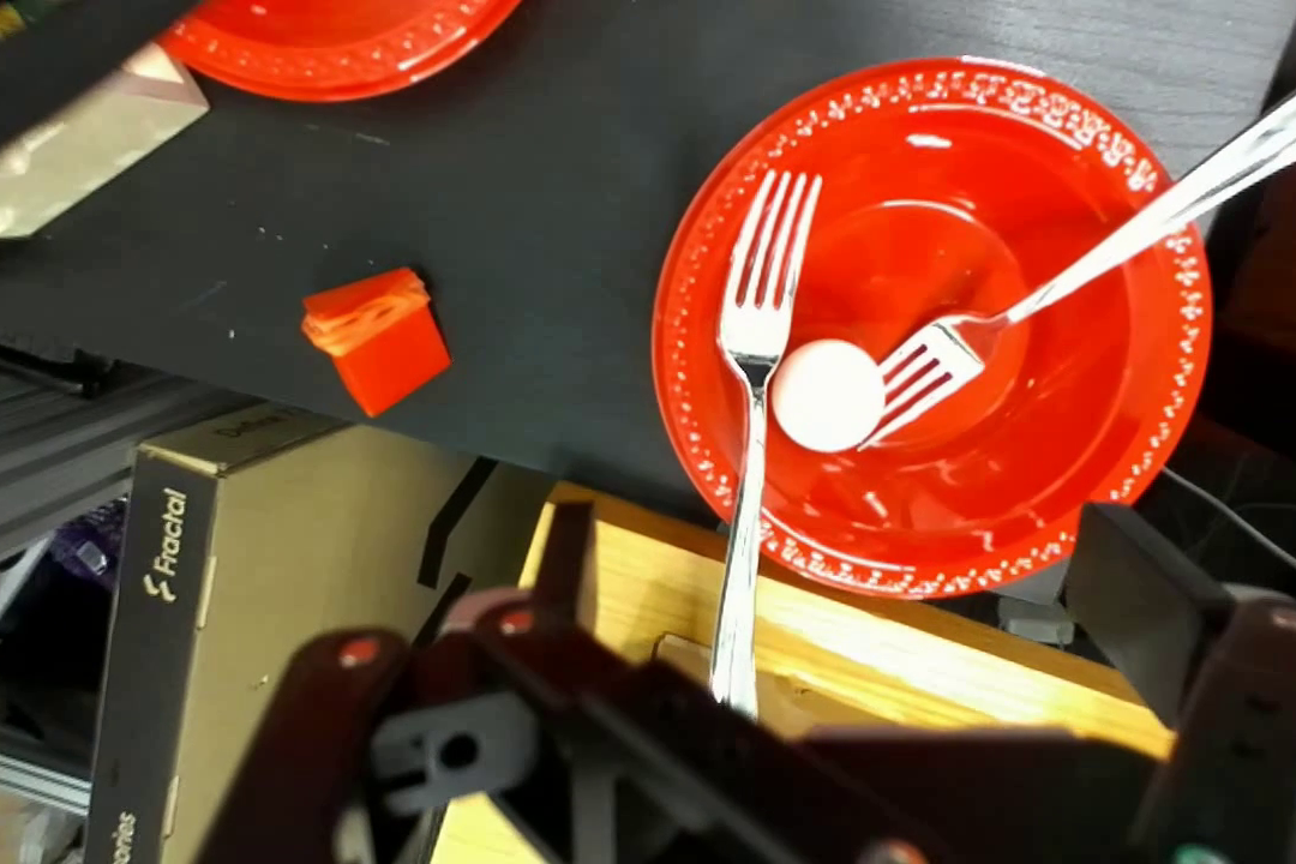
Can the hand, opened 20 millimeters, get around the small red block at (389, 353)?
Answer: No
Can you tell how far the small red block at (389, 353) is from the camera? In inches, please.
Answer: 12.5 inches or so.
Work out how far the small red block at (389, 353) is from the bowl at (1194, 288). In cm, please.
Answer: The distance is about 26.8 centimeters.
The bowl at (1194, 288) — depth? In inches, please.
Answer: It's roughly 10.7 inches from the lens.
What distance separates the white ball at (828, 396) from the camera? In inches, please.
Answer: 12.3 inches, roughly.
